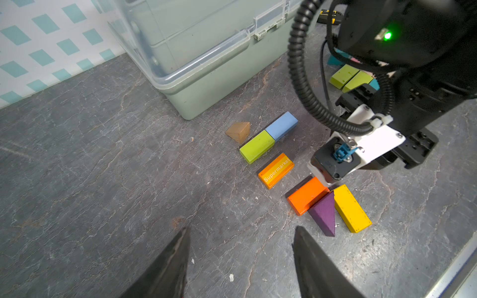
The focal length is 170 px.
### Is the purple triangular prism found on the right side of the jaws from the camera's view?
Yes

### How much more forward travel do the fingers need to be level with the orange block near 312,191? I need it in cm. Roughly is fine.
14 cm

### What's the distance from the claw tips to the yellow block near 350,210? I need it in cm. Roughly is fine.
22 cm

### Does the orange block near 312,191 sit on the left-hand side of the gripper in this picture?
No

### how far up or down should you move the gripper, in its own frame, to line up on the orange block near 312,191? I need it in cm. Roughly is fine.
Down by 9 cm

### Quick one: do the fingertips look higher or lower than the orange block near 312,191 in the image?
Lower

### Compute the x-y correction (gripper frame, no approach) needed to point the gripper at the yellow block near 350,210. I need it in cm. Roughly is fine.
Right by 16 cm, then down by 10 cm

